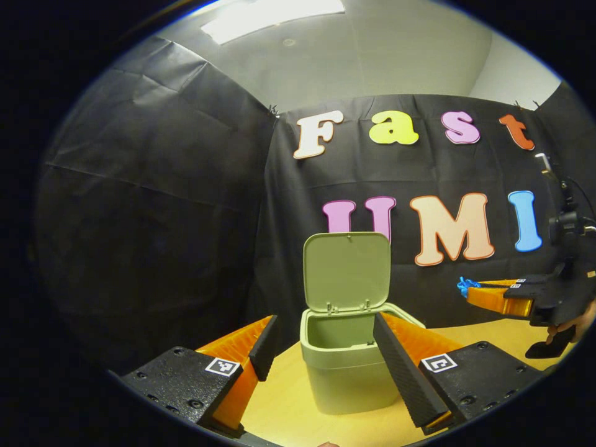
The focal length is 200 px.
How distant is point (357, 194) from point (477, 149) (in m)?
0.608

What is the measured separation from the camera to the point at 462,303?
0.513 meters

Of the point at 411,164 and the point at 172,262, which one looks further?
the point at 411,164

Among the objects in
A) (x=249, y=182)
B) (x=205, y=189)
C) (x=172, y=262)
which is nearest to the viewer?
(x=172, y=262)

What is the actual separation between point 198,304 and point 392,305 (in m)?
0.594

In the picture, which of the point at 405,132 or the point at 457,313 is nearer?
the point at 457,313

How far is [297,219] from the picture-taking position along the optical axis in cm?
89.3

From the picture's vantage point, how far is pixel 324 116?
2.899 ft

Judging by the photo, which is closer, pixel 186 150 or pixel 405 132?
pixel 186 150

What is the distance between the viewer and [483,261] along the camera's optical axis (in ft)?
1.611

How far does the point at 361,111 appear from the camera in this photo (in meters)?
0.803

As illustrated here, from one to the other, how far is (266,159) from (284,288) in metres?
0.731

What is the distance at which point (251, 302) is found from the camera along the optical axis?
838mm

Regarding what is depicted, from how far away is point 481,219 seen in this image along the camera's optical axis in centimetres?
51.1

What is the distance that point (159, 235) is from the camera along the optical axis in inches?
18.33

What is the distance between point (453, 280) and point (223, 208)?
36.44 inches

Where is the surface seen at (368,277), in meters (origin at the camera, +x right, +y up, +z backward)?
(0.150, -0.134, -0.393)

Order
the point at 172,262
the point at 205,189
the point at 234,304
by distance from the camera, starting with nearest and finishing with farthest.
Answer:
the point at 172,262, the point at 205,189, the point at 234,304

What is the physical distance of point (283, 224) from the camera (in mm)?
925

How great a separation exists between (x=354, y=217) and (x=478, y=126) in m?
0.805

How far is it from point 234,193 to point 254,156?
251 millimetres

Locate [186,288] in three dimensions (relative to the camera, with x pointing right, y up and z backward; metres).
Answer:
(-0.364, -0.226, -0.531)

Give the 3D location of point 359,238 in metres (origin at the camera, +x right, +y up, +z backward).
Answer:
(0.126, -0.036, -0.396)
